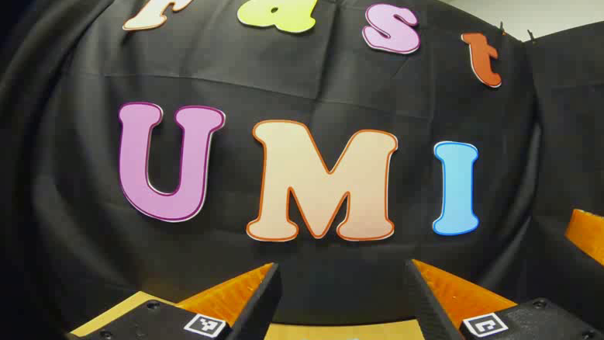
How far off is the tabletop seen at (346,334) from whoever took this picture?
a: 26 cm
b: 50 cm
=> b
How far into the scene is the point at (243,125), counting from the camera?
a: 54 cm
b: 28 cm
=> a
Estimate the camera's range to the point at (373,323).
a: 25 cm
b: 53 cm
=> b
